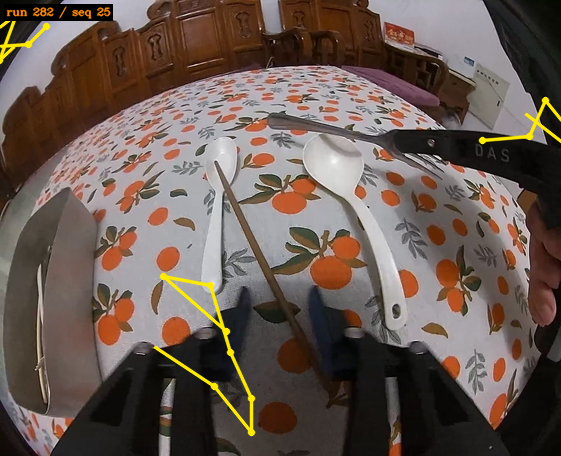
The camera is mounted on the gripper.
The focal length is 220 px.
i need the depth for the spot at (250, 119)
about 26.1 centimeters
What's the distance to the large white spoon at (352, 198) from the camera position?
about 15.5 centimeters
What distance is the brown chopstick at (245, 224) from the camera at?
about 16.1 centimeters
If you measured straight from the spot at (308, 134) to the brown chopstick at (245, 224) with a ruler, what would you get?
about 14.7 centimeters
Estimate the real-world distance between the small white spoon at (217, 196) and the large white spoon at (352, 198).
about 11.0 centimeters
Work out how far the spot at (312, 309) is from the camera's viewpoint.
about 10.8 centimeters
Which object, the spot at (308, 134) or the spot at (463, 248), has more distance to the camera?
the spot at (308, 134)
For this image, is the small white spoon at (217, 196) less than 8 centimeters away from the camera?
no
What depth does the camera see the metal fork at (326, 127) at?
about 16.8 centimeters
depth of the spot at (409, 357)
about 6.2 centimeters
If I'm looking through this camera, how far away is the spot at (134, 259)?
about 14.7 centimeters
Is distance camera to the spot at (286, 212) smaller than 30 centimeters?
yes
